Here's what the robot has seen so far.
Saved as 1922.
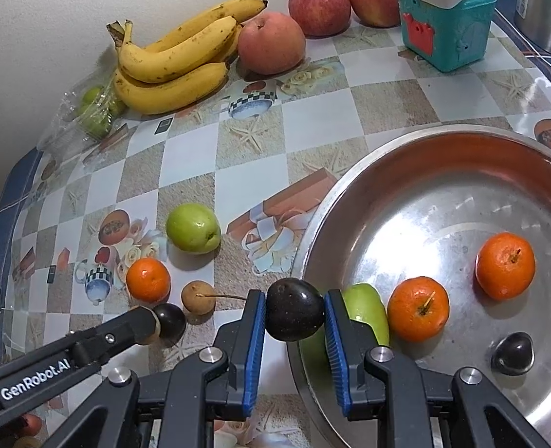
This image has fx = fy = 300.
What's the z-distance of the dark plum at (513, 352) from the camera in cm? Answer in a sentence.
The camera's distance to the dark plum at (513, 352) comes out to 12 cm.
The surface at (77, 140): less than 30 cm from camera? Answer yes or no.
no
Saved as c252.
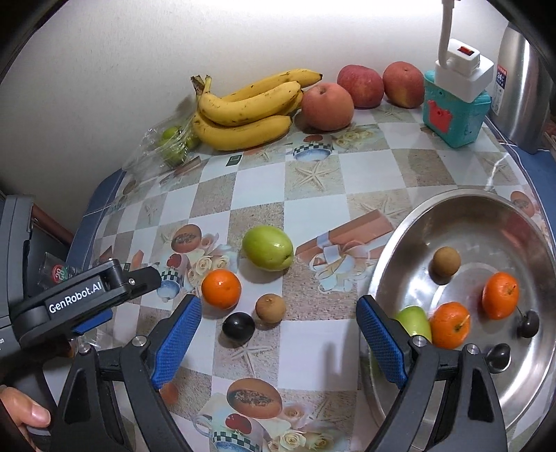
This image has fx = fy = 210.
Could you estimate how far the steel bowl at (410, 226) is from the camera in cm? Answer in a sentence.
From the viewpoint of this photo, the steel bowl at (410, 226) is 14 cm away.
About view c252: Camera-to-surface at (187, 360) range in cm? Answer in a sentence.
Looking through the camera, the surface at (187, 360) is about 18 cm away.
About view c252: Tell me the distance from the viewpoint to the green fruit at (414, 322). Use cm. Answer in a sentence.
The green fruit at (414, 322) sits 12 cm from the camera.
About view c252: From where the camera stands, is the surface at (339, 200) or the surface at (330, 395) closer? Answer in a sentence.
Checking the surface at (339, 200) against the surface at (330, 395), the one with less depth is the surface at (330, 395).
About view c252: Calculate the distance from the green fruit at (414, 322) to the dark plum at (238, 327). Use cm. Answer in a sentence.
From the green fruit at (414, 322) to the dark plum at (238, 327) it is 13 cm.
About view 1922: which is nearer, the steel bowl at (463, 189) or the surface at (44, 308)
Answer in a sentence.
Between the steel bowl at (463, 189) and the surface at (44, 308), the one that comes first in depth is the steel bowl at (463, 189).
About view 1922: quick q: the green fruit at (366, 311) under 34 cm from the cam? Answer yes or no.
yes
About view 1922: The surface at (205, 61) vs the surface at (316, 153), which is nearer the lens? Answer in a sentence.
Out of the surface at (205, 61) and the surface at (316, 153), closest to the camera is the surface at (316, 153).
